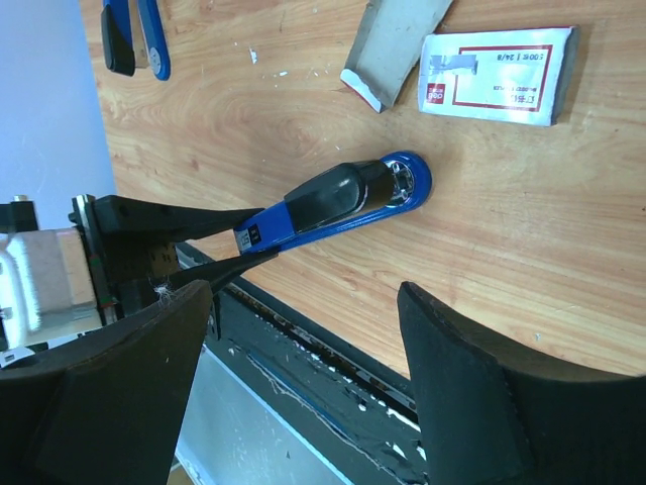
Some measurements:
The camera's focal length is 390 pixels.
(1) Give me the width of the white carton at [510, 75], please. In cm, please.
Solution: 3.8 cm
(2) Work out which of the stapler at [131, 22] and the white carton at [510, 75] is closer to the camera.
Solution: the white carton
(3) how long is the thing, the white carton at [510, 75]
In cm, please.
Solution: 6.9 cm
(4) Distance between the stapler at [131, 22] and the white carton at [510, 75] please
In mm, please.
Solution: 411 mm
